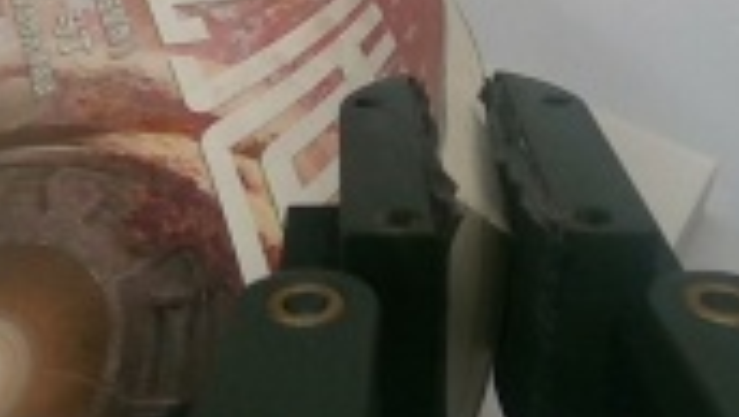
lens-to-spot at pixel <23, 58> distance ... 7.3 inches
lens-to-spot at pixel <337, 281> distance ... 2.9 inches
lens-to-spot at pixel <307, 75> distance ... 6.8 inches
lens-to-spot at pixel <23, 113> distance ... 6.9 inches
